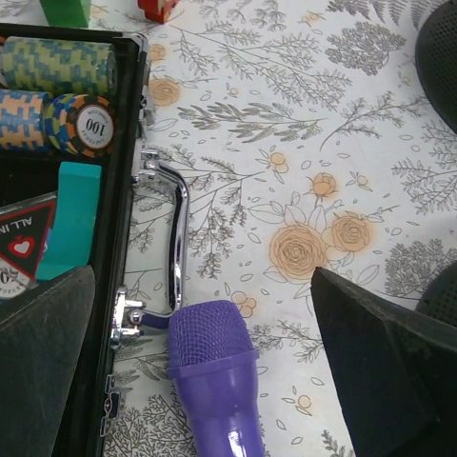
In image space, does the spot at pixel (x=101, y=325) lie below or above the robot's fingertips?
below
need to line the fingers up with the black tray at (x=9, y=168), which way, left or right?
left
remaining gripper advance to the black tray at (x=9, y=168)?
roughly 0.103 meters
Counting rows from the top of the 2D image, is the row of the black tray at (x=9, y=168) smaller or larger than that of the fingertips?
smaller
